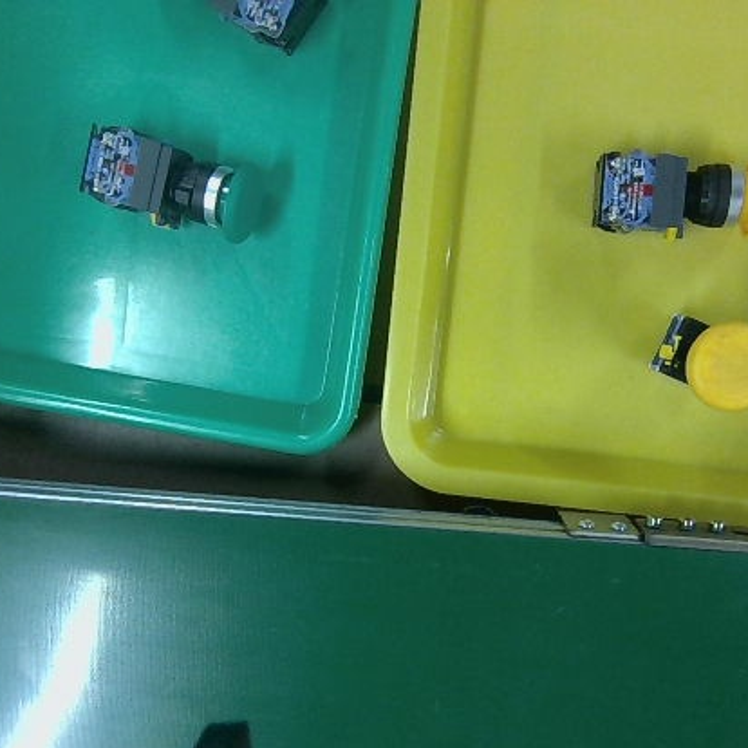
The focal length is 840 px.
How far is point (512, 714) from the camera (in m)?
0.390
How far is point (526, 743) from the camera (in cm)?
39.3
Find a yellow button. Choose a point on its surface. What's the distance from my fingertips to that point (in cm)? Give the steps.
Where the fingertips would meet: pixel (502, 741), depth ≈ 16.0 cm
Yellow button: pixel (730, 369), depth ≈ 35.7 cm
Forward = object depth - fingertip depth = 35.7 - 16.0 = 19.7 cm
Right of the fingertips ≈ 11.1 cm
Down from the fingertips ≈ -8.5 cm
Total distance = sqrt(forward^2 + right^2 + down^2) = sqrt(19.7^2 + 11.1^2 + (-8.5)^2) = 24.2 cm
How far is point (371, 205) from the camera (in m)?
0.395
